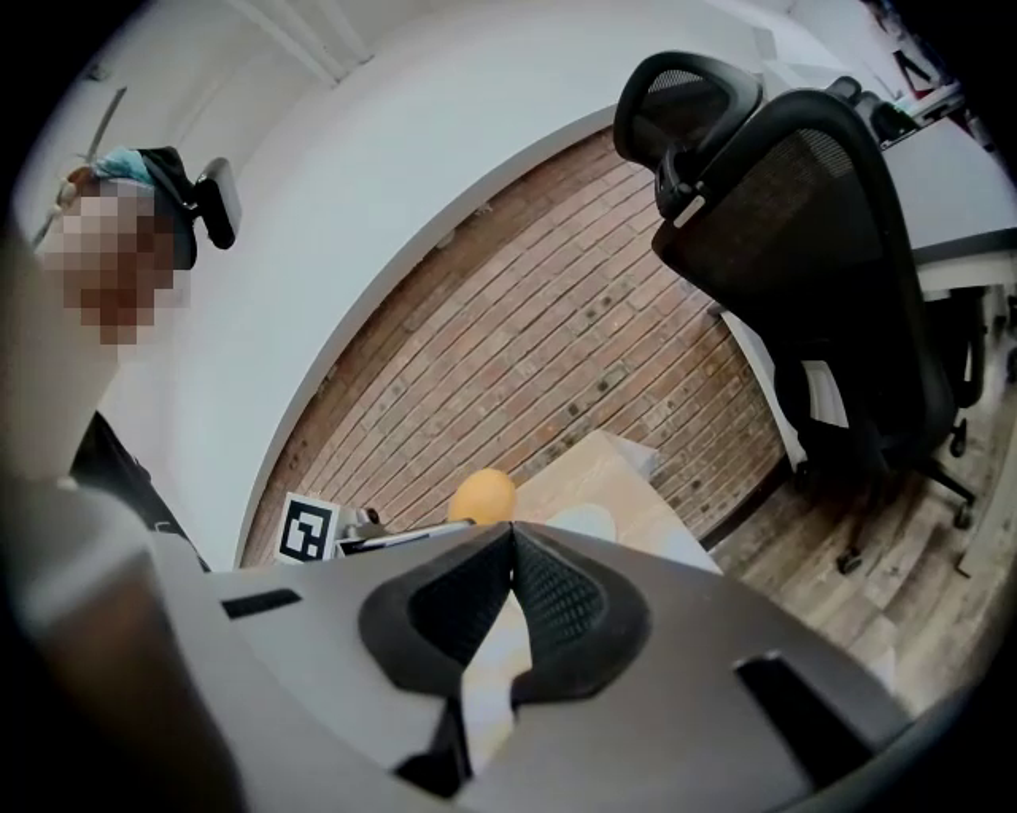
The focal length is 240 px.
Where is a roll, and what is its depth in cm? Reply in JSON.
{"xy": [480, 497], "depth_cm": 21.4}
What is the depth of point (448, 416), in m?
0.750
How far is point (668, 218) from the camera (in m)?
0.301
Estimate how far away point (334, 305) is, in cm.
60.3
